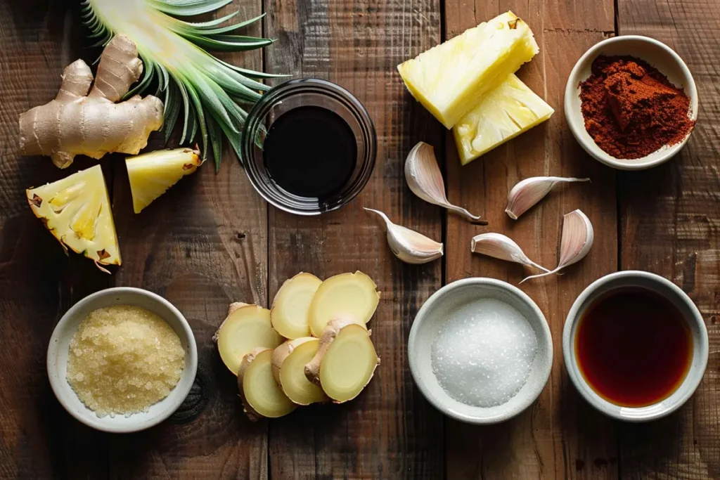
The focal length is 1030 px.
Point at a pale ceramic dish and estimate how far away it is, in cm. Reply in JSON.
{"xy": [70, 330], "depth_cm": 62.1}
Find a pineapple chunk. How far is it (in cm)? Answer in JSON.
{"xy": [468, 66], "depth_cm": 61.7}
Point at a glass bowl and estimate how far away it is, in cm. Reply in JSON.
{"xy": [292, 101], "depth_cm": 63.3}
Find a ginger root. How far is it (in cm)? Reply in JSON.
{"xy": [93, 111], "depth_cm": 62.0}
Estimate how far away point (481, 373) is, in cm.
60.9
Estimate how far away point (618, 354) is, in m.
0.621
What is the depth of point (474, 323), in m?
0.619
